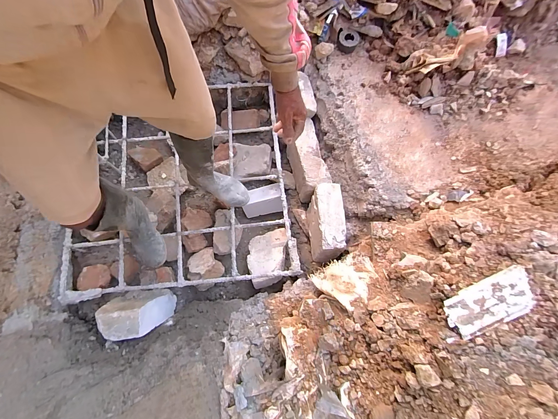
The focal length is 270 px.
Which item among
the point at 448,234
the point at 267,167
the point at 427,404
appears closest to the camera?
the point at 427,404

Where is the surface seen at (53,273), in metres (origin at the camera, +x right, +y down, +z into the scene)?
(-0.851, 0.240, 1.039)

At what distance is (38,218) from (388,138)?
1.371 m

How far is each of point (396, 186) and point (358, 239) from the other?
0.251 meters

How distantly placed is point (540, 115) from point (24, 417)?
2070mm

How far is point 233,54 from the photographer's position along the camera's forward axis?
127.1 cm

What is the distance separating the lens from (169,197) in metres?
1.226

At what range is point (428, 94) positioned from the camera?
111.7 cm

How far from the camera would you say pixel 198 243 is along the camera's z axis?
1.210 m

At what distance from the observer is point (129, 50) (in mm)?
487

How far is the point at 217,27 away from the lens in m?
1.216

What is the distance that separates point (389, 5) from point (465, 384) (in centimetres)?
128.9

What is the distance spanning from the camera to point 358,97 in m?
1.132

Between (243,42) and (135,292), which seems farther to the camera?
(243,42)

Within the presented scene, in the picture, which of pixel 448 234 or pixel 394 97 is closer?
pixel 448 234

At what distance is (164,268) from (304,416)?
2.568 ft

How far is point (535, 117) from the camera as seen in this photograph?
1124 millimetres

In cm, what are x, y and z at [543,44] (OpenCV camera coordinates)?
(121.3, -75.6, 125.8)

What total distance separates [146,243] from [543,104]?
1.665 meters

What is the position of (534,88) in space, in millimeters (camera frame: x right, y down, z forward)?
(1125, -531, 1210)

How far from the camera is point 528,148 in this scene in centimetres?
107.7

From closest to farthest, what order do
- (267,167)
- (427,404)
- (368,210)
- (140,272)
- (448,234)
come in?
1. (427,404)
2. (448,234)
3. (368,210)
4. (140,272)
5. (267,167)
